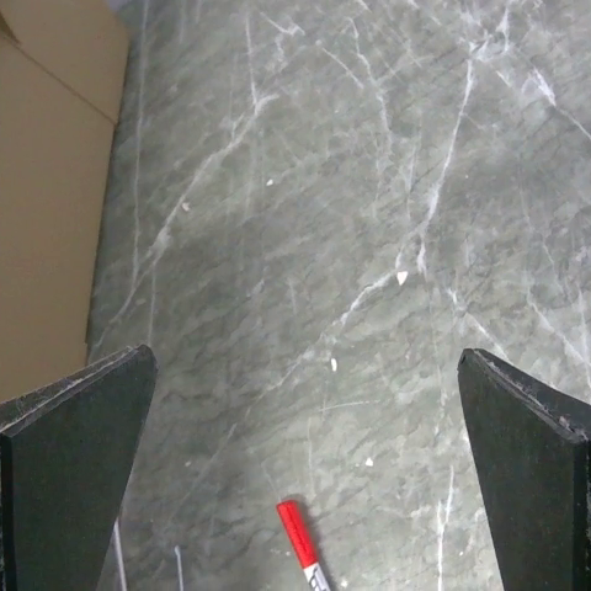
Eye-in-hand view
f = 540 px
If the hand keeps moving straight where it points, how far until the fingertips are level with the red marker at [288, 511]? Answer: 0.030 metres or so.
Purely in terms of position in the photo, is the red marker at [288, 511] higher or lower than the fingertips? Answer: The red marker at [288, 511] is lower in the photo.
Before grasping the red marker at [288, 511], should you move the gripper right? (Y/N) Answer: N
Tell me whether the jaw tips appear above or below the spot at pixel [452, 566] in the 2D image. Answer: In the 2D image, the jaw tips are above the spot at pixel [452, 566].
